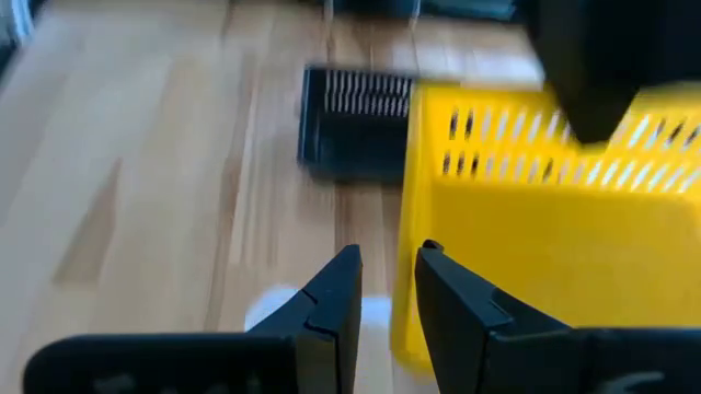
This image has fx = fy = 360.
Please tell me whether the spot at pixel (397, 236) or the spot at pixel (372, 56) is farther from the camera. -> The spot at pixel (372, 56).
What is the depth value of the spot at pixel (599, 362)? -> 0.037 m.
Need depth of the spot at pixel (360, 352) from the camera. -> 0.273 m.
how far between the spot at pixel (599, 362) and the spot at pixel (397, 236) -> 0.283 m.
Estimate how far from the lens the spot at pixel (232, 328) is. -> 0.267 m.
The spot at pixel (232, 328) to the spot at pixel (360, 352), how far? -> 0.099 m.
